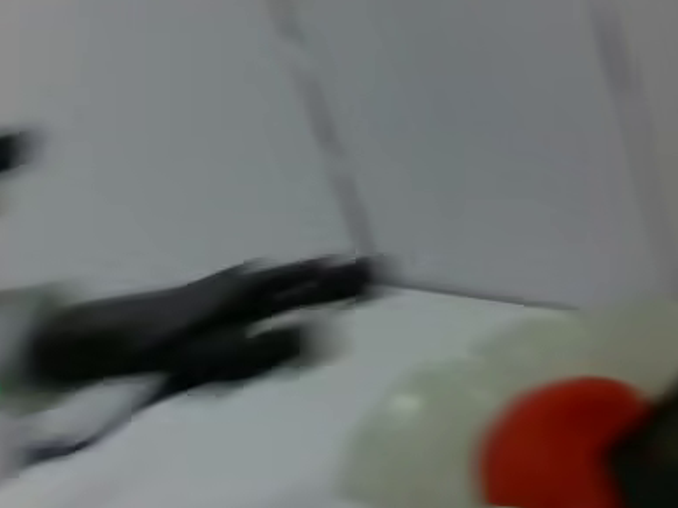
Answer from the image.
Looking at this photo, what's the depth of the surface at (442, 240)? 0.910 m
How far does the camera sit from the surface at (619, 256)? 0.720 m
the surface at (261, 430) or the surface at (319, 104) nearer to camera the surface at (261, 430)
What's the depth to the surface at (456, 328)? 0.856 m
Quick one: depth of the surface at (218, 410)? 0.877 m
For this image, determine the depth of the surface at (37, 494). 0.843 m
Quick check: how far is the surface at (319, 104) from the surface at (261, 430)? 0.323 m
